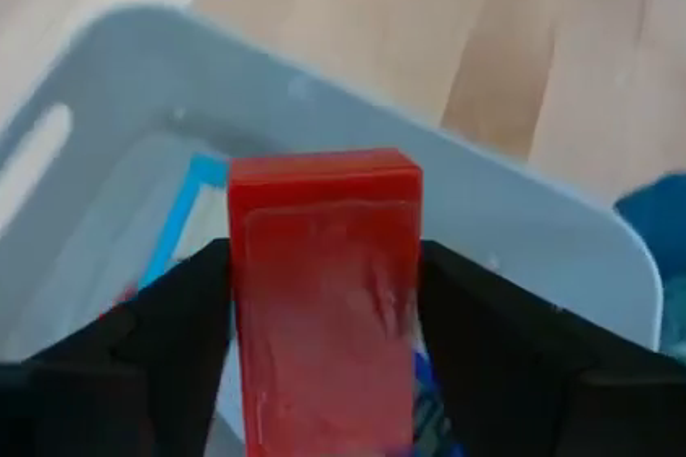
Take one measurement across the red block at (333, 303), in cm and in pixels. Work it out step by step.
True size ~ 3.1 cm
Opposite edges: (237, 309), (414, 299)
Size in pixels = sqrt((414 - 237)**2 + (309 - 299)**2) = 177 px
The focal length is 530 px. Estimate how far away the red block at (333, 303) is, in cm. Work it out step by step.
Distance = focal length * true size / size in pixels = 530 * 3.1 / 177 = 9.3 cm
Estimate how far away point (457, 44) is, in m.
0.282
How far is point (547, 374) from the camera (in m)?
0.061
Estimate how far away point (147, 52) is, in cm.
18.4
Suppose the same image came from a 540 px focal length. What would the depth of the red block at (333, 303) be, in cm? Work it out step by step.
Distance = focal length * true size / size in pixels = 540 * 3.1 / 177 = 9.5 cm
